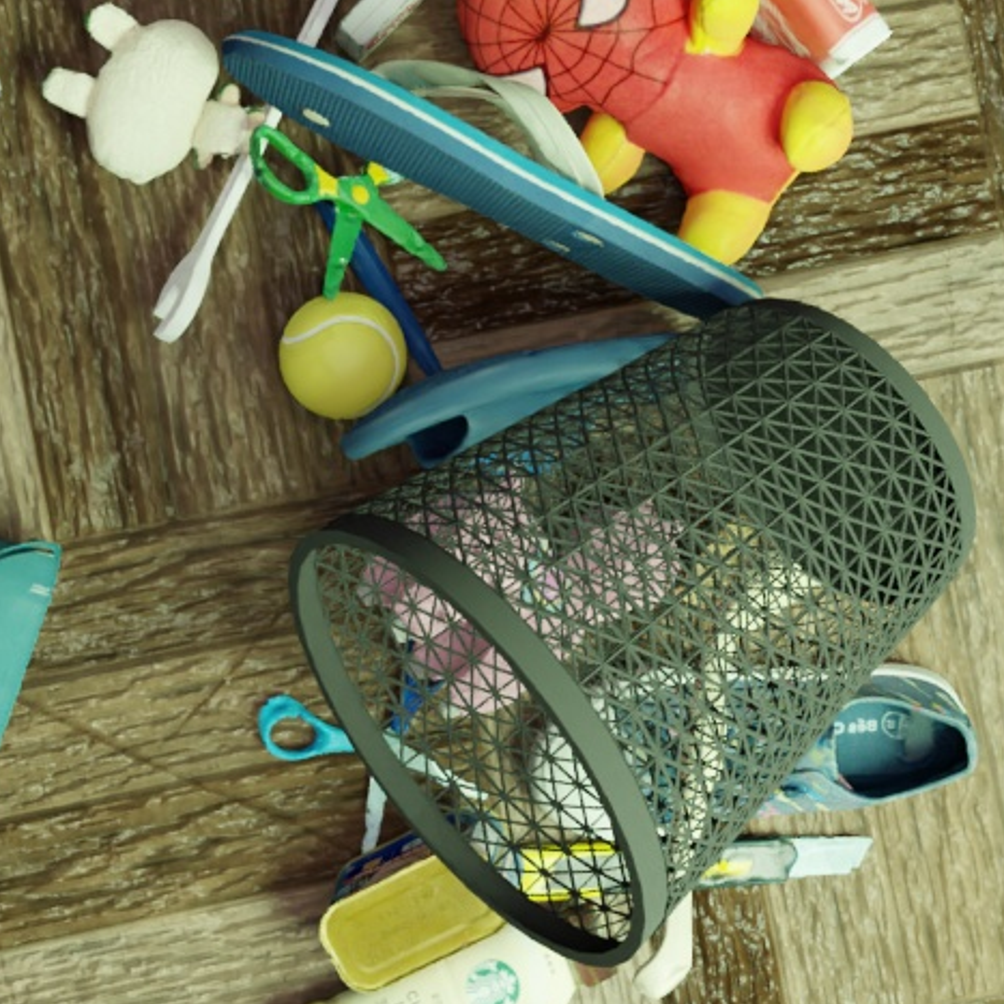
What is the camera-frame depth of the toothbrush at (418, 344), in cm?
103.8
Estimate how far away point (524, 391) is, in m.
0.958
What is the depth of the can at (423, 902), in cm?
99.6
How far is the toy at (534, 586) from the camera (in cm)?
99.9
